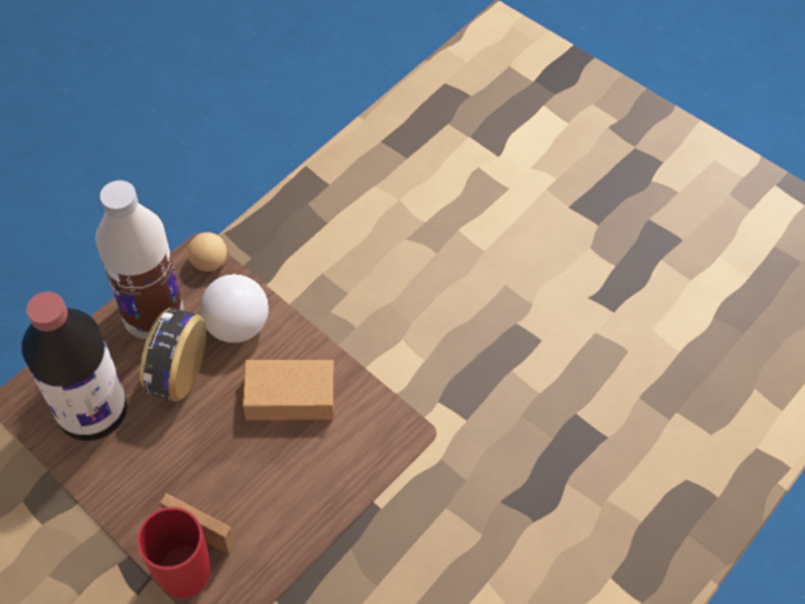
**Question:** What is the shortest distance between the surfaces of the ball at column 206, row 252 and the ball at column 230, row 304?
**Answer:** ~3 centimeters.

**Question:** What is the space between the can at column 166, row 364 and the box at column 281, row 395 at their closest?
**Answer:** ~5 centimeters.

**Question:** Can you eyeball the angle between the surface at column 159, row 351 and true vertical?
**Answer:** ~64 degrees.

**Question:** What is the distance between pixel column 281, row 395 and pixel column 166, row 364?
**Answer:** ~11 centimeters.

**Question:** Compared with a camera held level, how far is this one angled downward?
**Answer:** ~58 degrees.

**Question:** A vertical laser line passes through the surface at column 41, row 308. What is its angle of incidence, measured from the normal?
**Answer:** ~0 degrees.

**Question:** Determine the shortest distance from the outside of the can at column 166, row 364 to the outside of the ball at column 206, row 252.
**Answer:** ~7 centimeters.

